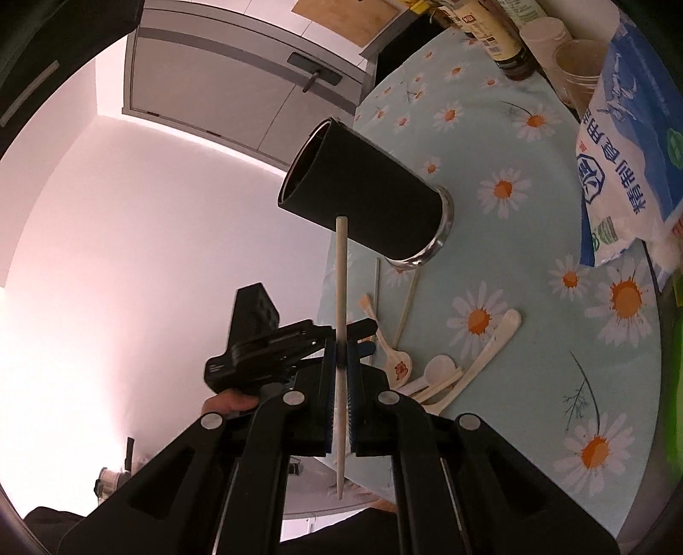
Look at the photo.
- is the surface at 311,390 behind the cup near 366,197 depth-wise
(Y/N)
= N.
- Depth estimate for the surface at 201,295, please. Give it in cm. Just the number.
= 132.1
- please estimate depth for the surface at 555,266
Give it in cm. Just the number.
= 15.4
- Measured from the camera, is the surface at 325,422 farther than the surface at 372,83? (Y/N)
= N.
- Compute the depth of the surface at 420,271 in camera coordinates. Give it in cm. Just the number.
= 29.0
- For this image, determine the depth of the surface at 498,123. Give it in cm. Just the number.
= 22.9
